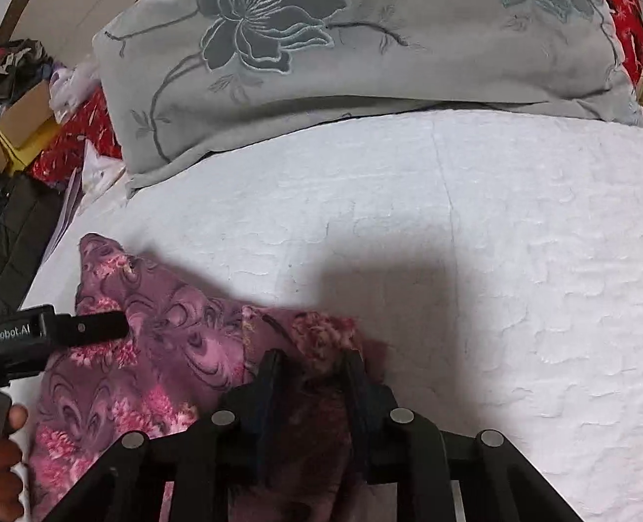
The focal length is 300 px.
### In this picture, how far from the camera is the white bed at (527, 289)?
12.0 cm

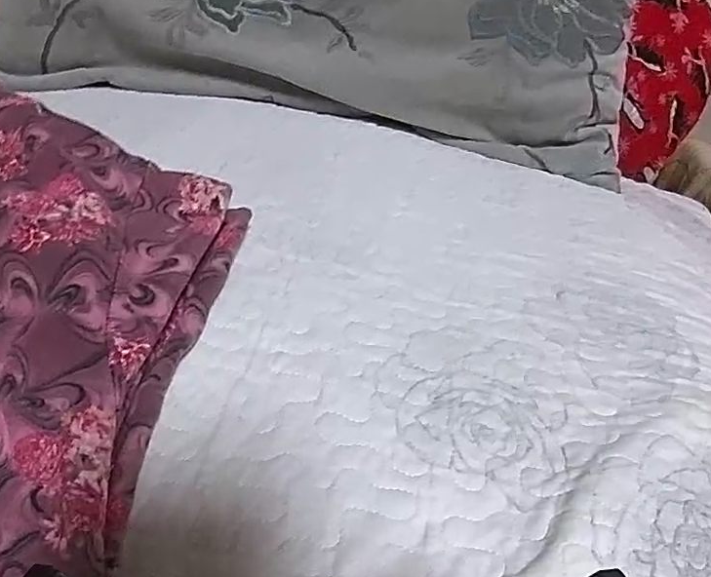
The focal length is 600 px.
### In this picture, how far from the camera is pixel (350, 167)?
43.6 cm

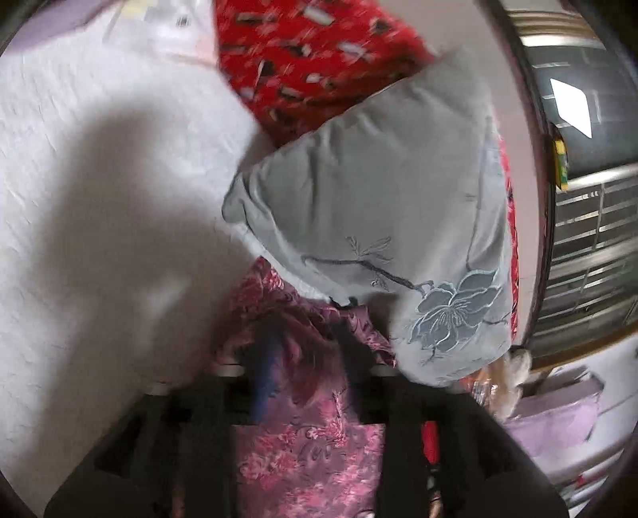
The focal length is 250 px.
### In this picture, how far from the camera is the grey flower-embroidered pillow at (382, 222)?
22.5 cm

